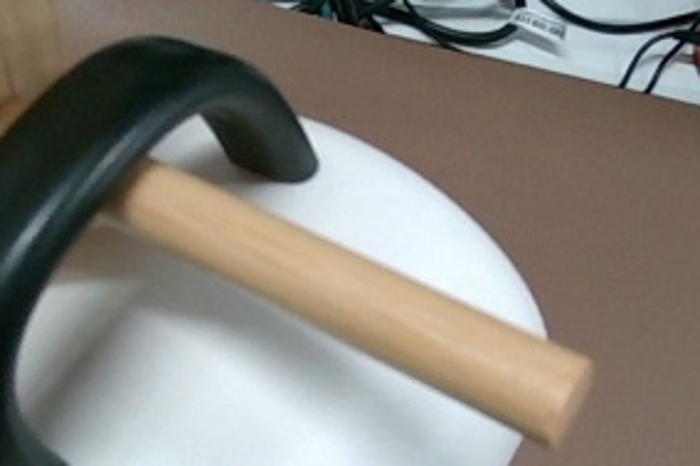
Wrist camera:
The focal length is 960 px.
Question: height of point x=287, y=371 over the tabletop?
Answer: Its height is 29.5 centimetres.

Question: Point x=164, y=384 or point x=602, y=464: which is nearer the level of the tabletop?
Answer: It's point x=602, y=464.

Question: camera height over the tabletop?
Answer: It's 42.0 centimetres up.

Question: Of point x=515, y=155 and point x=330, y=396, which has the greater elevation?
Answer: It's point x=330, y=396.

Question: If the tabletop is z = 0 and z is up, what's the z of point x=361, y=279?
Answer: Its height is 32.7 centimetres.

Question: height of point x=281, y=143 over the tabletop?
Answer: Its height is 31.1 centimetres.

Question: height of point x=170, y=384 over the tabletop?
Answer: Its height is 29.5 centimetres.

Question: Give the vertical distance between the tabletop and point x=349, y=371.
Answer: It's 29.4 centimetres up.

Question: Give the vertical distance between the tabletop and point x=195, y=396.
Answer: Its height is 29.5 centimetres.

